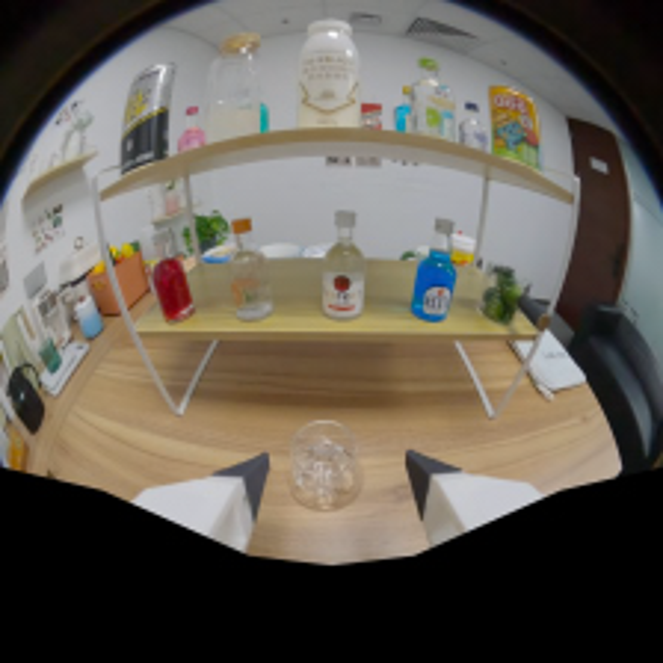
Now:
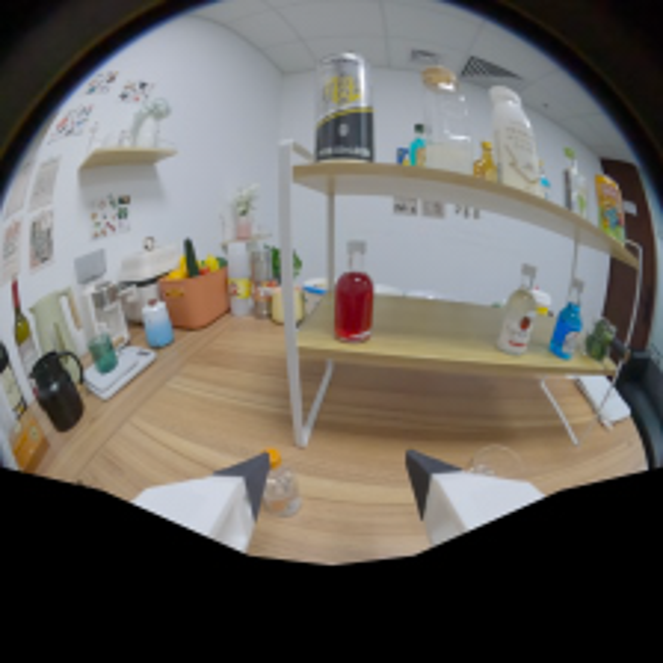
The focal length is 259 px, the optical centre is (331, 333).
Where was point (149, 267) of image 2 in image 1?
[79, 266]
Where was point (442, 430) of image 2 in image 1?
[312, 394]
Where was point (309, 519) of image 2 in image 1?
[179, 480]
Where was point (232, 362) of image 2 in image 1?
[142, 342]
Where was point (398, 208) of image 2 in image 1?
[331, 160]
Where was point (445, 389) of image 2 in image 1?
[329, 348]
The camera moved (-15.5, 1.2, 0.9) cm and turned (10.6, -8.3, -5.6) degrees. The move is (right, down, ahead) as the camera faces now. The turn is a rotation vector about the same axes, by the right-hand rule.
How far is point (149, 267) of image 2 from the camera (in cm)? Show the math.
Same point in image 1: (79, 266)
Lens distortion: too large to triangulate
Estimated depth ≈ 60.0 cm
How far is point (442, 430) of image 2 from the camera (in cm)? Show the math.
Same point in image 1: (312, 394)
Lens distortion: too large to triangulate
Estimated depth ≈ 34.6 cm
